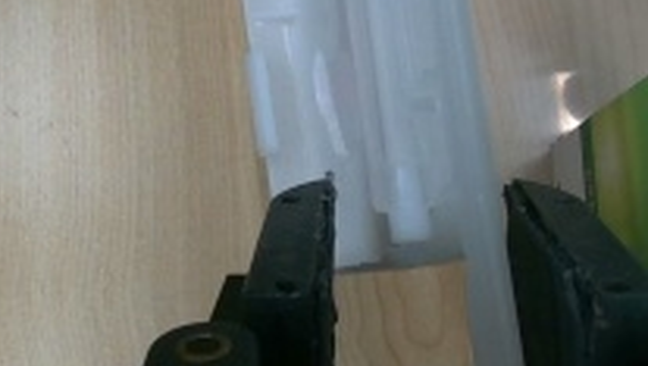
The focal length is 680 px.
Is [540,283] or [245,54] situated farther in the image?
[245,54]

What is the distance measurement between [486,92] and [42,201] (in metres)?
0.125

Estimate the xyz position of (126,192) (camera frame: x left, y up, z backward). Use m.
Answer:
(0.053, -0.003, -0.189)

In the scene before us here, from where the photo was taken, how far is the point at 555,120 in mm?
173

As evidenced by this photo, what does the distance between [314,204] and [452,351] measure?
0.090 meters

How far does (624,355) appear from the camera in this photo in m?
0.069

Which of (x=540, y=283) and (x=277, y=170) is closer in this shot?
(x=540, y=283)

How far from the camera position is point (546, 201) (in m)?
0.094

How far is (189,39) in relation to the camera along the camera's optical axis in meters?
0.191

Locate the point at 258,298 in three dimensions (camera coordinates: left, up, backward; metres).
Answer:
(0.007, -0.013, -0.074)

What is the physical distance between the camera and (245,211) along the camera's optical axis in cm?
18.4

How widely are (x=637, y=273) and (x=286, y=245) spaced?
0.136 ft

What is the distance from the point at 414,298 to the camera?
0.175 metres

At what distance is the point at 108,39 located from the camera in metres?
0.195

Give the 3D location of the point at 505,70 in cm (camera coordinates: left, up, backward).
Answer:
(-4.8, 3.0, -17.7)

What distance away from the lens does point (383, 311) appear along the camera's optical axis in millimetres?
176

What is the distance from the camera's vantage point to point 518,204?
9.7cm

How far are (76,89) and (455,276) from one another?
0.382 ft

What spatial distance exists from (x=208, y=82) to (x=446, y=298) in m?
0.087

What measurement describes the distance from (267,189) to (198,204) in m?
0.019
